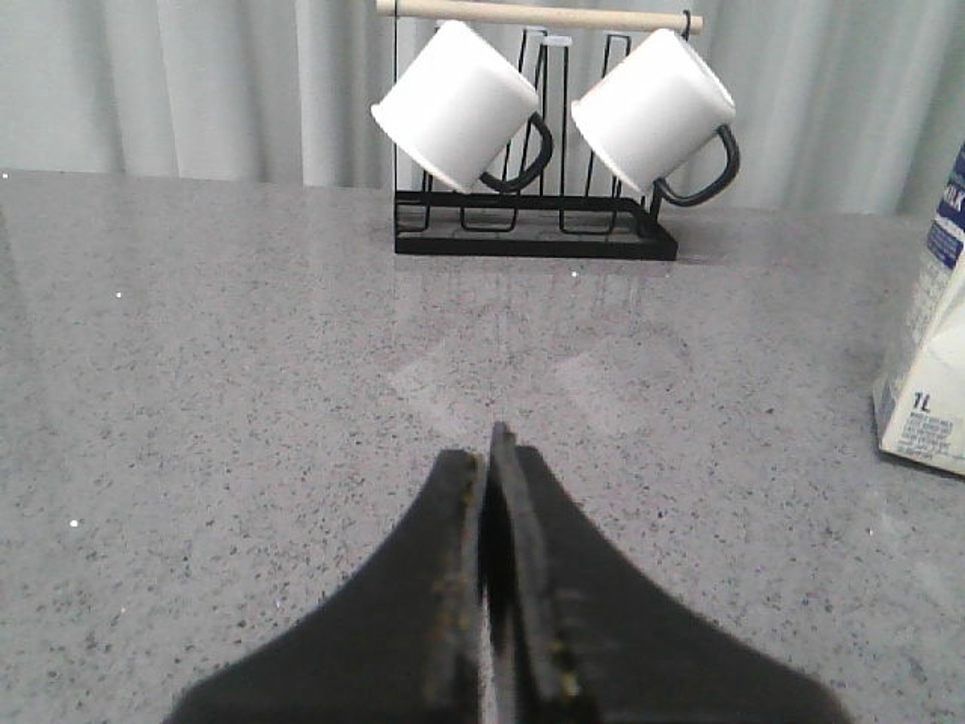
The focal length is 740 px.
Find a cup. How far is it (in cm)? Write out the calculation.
Pixel: (460, 101)
Edge pixels: (428, 172), (514, 69)
Size in the image = √((514 - 428)² + (172 - 69)²) = 134 px
Actual size ≈ 8.8 cm
Distance = focal length × actual size / size in the image = 740 × 8.8 / 134 = 48.6 cm
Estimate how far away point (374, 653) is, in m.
0.063
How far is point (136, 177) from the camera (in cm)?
70.5
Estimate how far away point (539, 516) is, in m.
0.093
